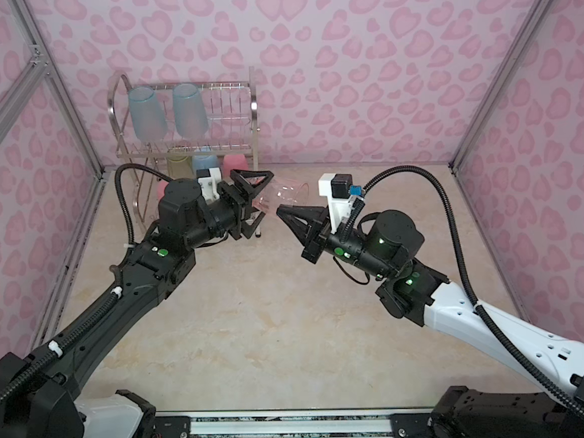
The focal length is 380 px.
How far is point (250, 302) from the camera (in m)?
0.934
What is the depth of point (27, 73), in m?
0.885
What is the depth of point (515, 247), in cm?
101.4
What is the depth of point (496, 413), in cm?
55.7
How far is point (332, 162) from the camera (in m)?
1.258
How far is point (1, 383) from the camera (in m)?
0.408
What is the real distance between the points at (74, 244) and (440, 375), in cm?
100.3
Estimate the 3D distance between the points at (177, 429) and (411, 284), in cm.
54.8
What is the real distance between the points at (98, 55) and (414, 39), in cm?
80.8
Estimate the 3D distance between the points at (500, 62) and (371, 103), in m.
0.338
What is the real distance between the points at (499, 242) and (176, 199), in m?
0.972
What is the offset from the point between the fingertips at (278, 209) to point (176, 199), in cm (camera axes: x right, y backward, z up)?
-15.7, 10.5, 1.7
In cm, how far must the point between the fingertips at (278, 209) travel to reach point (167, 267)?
21.9
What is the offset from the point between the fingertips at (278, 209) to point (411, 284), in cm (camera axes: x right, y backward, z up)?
19.4, 9.8, -11.0
